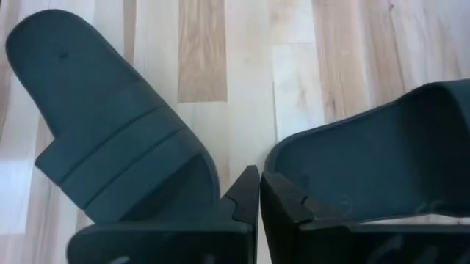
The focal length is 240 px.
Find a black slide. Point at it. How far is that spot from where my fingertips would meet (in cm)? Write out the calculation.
Where the fingertips would meet: at (259, 173), depth ~ 10.9 cm
Black slide: at (126, 160), depth ~ 15.6 cm
Ahead = object depth - fingertip depth = 15.6 - 10.9 = 4.7 cm
Right of the fingertips ~ -8.2 cm
Down from the fingertips ~ 0.0 cm
Total distance = sqrt(ahead**2 + right**2 + down**2) = sqrt(4.7**2 + (-8.2)**2 + 0.0**2) = 9.5 cm
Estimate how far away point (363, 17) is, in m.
0.234
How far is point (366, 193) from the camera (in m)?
0.186
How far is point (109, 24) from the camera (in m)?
0.240
